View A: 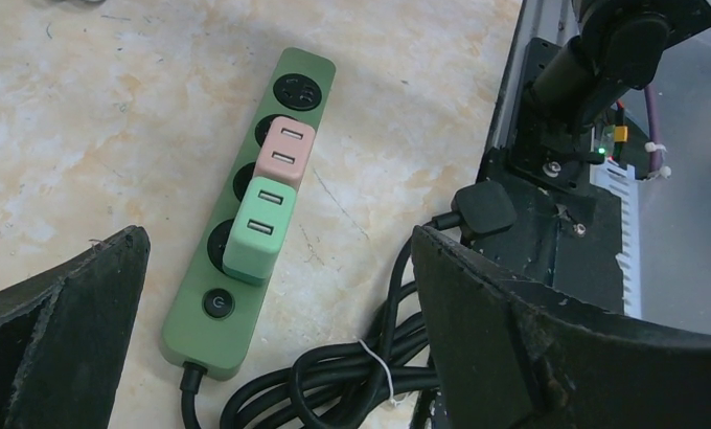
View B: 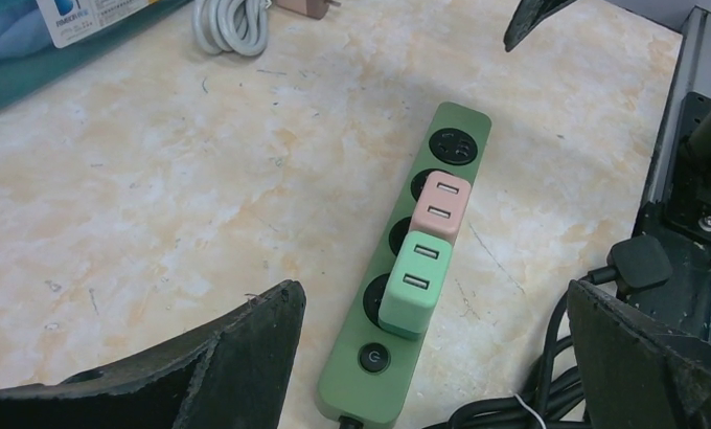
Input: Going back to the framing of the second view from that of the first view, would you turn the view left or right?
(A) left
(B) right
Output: A
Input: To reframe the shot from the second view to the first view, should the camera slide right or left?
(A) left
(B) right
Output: B
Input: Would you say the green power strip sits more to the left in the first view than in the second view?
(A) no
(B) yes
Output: B
